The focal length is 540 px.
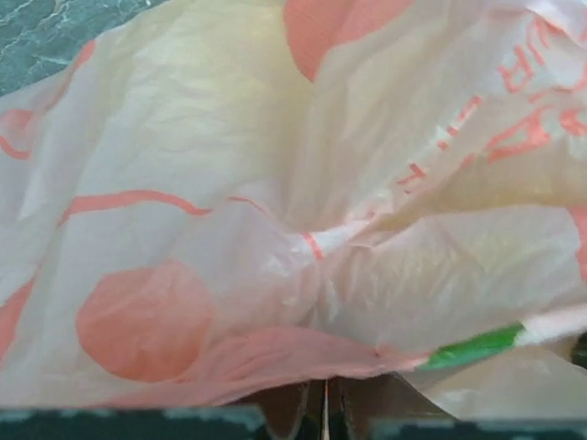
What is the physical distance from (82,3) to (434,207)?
0.164 metres

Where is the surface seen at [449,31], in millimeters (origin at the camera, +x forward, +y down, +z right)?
(186, -66, 55)

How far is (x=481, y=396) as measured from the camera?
0.176 m

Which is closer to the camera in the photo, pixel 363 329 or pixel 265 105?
pixel 363 329

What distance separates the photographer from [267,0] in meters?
0.187

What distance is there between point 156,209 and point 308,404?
3.81 inches

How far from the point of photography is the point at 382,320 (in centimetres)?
16.1

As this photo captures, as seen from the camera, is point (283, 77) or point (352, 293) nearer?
point (352, 293)

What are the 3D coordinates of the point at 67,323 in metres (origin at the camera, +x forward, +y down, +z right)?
(0.150, 0.028, -0.061)

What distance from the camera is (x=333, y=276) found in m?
0.160

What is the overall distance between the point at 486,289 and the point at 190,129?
10.7 centimetres

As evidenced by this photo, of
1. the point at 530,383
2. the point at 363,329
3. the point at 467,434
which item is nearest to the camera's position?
the point at 467,434

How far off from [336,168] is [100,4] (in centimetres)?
13.1

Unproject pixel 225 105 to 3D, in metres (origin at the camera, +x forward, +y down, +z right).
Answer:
(0.180, -0.037, -0.022)

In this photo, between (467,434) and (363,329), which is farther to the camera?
(363,329)

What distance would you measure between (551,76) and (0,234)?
0.619ft

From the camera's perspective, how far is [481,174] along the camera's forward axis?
0.594 feet

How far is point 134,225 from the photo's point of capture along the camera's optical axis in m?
0.161

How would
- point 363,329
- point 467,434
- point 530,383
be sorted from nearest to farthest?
point 467,434, point 363,329, point 530,383

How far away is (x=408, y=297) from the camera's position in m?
0.164

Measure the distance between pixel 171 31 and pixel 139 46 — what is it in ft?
0.037

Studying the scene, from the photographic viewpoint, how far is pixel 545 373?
0.604 ft

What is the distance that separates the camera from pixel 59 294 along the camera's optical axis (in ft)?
0.507
